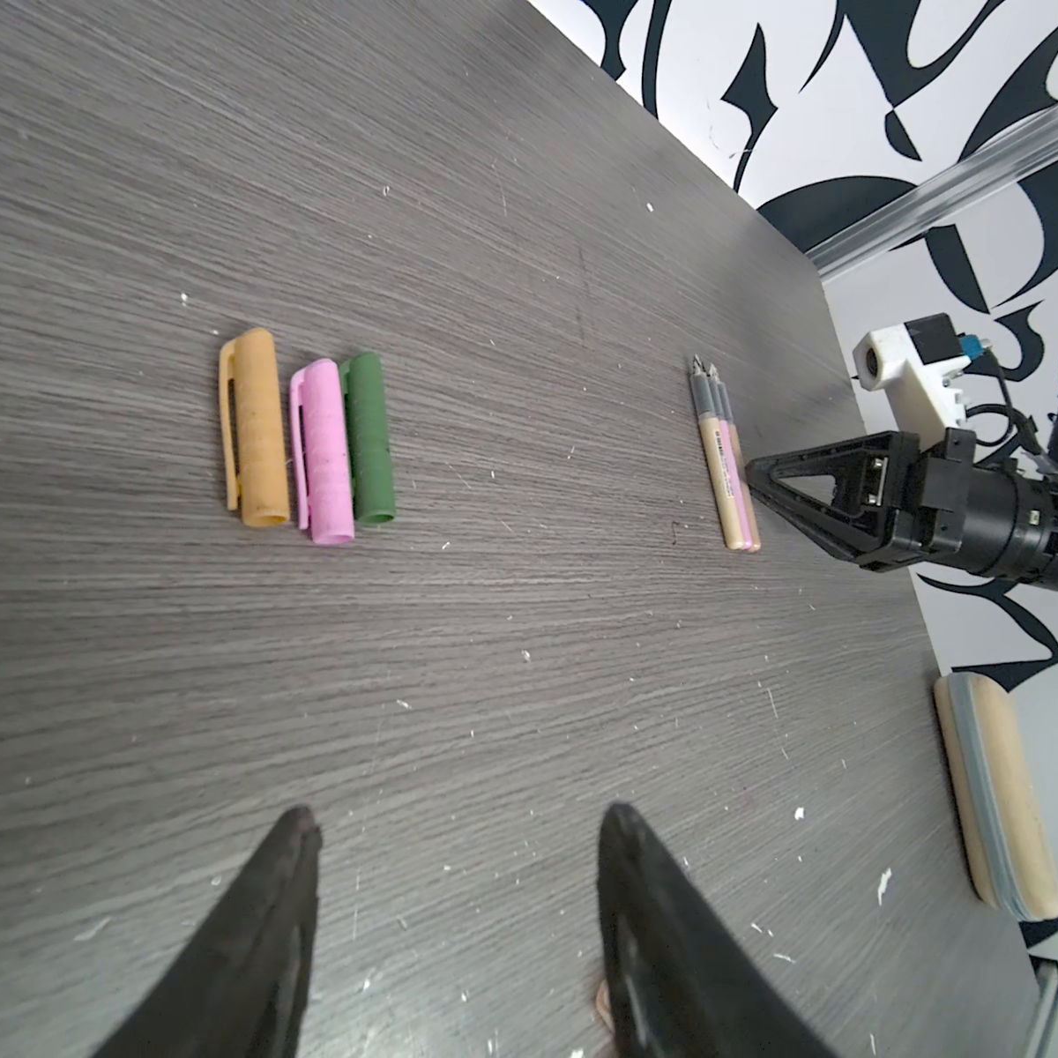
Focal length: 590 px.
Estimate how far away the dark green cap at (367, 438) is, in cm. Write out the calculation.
Real size ~ 5.7 cm
Endpoints: (359, 355), (377, 524)
Apparent size = sqrt((377 - 359)**2 + (524 - 355)**2) = 170 px
Depth = focal length * real size / apparent size = 590 * 5.7 / 170 = 19.8 cm
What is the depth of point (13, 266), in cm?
15.7
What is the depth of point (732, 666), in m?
0.337
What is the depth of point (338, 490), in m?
0.188
